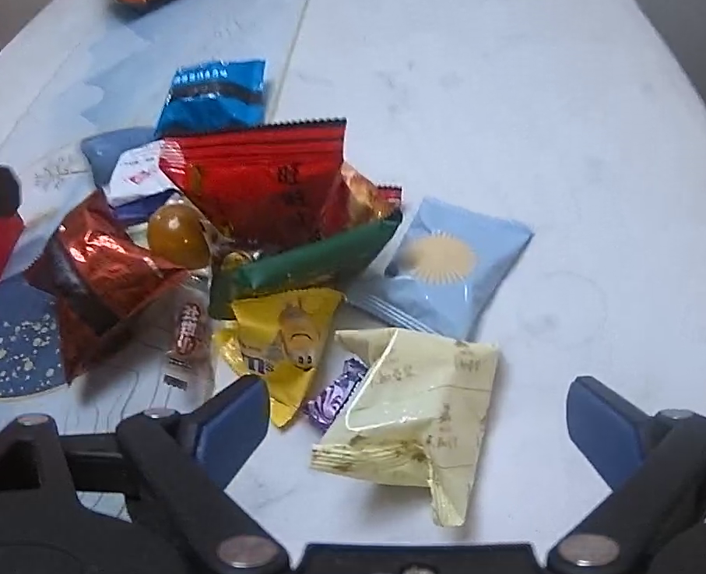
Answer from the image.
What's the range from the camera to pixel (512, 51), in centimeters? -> Pixel (512, 51) sits about 41.0 cm away.
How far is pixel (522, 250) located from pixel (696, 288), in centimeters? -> Straight line: 9.3 cm.
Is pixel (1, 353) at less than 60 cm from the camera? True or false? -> true
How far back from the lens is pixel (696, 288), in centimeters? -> Depth: 25.3 cm.
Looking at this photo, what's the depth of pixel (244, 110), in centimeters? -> The camera is 39.9 cm from pixel (244, 110).
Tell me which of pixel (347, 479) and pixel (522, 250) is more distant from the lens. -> I think pixel (522, 250).
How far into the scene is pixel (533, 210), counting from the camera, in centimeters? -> Maybe 30.5 cm.
